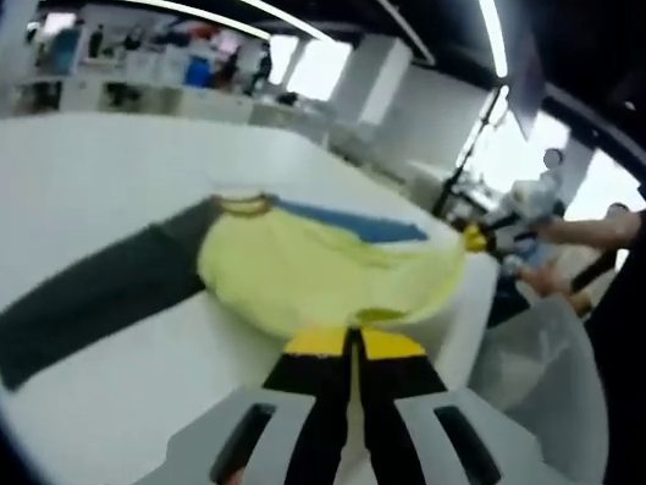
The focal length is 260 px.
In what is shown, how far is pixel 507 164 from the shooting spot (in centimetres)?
327.5

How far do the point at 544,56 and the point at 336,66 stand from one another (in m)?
3.915

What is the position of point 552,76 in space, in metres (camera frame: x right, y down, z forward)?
(3.329, -2.383, 2.048)

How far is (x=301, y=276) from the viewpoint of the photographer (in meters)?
0.377

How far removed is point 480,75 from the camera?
3.496 metres

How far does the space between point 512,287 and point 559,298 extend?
84.9 centimetres

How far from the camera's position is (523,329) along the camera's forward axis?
0.328 meters

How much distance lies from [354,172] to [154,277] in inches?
36.37

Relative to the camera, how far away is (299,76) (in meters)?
4.874

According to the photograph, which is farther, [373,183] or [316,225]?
[373,183]

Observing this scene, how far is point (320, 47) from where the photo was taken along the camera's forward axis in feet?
14.688

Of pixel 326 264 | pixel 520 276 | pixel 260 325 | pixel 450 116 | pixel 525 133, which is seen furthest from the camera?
pixel 450 116

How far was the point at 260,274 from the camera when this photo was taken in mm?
347

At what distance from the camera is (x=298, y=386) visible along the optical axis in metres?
0.067

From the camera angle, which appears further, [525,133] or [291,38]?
[291,38]

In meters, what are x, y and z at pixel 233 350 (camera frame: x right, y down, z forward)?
(-0.093, 0.111, 0.241)

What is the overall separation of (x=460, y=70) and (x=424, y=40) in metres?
1.061
